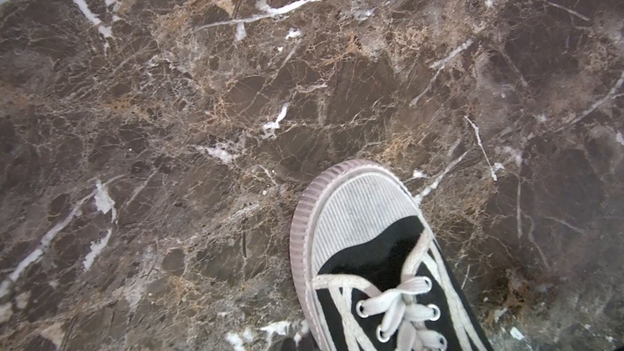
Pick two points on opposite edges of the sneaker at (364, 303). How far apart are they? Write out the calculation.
Physical size ≈ 9.1 cm
Edge pixels: (311, 331), (445, 261)
Apparent size = √((445 - 311)² + (331 - 261)²) = 151 px
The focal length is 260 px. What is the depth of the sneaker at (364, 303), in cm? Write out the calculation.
Depth = focal length × physical size / apparent size = 260 × 9.1 / 151 = 15.7 cm
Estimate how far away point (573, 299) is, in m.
0.206
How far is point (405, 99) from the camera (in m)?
0.210
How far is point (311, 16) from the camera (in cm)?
21.0
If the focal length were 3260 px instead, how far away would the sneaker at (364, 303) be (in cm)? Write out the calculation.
Depth = focal length × physical size / apparent size = 3260 × 9.1 / 151 = 196.5 cm
